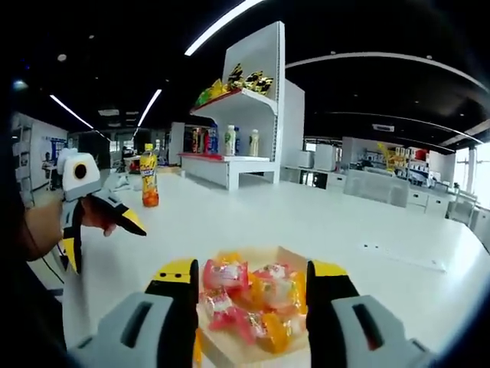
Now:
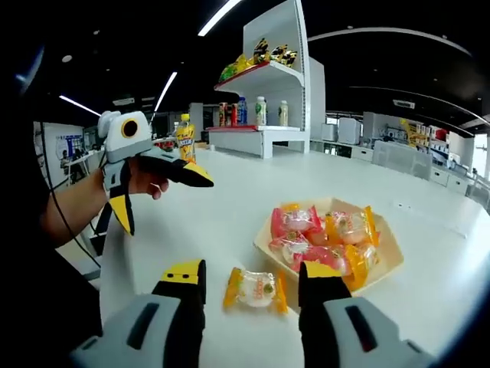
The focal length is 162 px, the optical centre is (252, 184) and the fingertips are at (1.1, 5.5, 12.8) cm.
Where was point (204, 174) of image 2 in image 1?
[138, 224]
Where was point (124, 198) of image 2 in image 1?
[73, 241]
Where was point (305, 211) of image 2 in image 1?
[236, 267]
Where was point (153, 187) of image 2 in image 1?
[104, 226]
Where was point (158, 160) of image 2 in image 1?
[105, 203]
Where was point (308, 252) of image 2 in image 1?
[228, 313]
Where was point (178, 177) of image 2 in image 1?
[119, 222]
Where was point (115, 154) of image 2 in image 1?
[69, 193]
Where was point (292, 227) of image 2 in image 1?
[219, 283]
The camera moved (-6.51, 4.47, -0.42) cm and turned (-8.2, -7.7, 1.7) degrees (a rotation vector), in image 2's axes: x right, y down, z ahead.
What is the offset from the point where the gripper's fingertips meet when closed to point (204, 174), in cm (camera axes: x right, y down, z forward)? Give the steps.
Same point in image 1: (138, 224)
Lens distortion: too large to triangulate
Depth: about 20.6 cm
Right of the camera: about -6.3 cm
Down from the camera: about -1.3 cm
From the fingertips = (right, down, depth) - fingertips = (-6.3, -1.3, 20.6) - (1.1, 5.5, 12.8) = (-7.4, -6.8, 7.8) cm
Is that point where the fingertips would close? no
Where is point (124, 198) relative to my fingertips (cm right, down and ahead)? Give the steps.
Same point in image 1: (73, 241)
Lens distortion: too large to triangulate
Depth: about 13.3 cm
Right of the camera: about -13.7 cm
Down from the camera: about 1.6 cm
From the fingertips = (right, down, depth) - fingertips = (-13.7, 1.6, 13.3) - (1.1, 5.5, 12.8) = (-14.8, -3.9, 0.5) cm
Is that point where the fingertips would close? no
